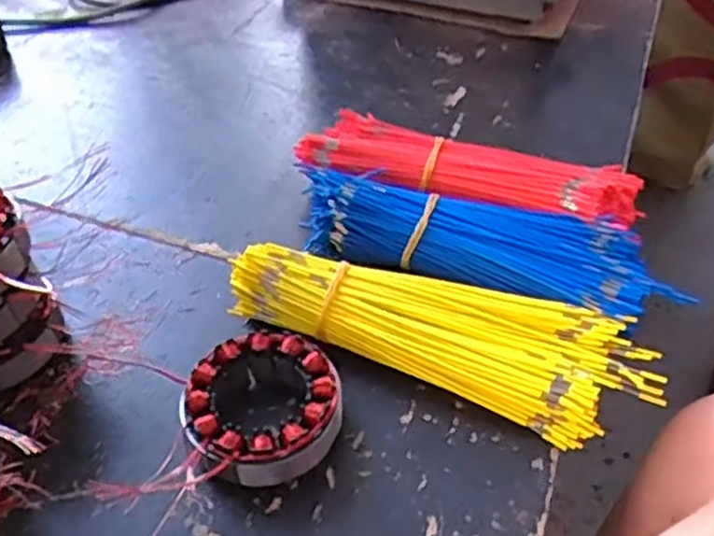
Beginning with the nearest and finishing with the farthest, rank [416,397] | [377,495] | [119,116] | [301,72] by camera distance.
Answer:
1. [377,495]
2. [416,397]
3. [119,116]
4. [301,72]

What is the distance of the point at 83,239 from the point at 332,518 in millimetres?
293

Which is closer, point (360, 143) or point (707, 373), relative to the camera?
point (360, 143)

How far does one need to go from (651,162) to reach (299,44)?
0.91 meters

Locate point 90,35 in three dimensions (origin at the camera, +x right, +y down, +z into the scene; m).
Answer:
(-0.288, -0.250, 0.806)

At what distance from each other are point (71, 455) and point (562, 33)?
2.129ft

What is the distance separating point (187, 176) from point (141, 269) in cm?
11.5

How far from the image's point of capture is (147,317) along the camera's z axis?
504 mm

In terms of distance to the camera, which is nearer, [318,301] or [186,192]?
[318,301]

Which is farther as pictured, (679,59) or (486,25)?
(679,59)

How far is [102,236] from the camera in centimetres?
56.0

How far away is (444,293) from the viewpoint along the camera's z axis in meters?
0.47

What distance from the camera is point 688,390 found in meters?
1.32

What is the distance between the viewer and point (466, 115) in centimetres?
69.3

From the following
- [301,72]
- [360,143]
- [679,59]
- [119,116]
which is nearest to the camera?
[360,143]

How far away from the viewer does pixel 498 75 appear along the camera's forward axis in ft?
2.43

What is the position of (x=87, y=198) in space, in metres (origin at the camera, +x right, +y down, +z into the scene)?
(-0.213, -0.055, 0.592)

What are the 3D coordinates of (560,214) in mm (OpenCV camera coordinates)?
(147, -39, 527)

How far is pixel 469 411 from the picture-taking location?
443 mm

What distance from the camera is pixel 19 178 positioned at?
0.61 m

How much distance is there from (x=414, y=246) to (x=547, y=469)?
0.557ft

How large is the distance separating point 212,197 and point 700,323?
94.4 cm

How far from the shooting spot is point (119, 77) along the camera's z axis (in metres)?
0.74
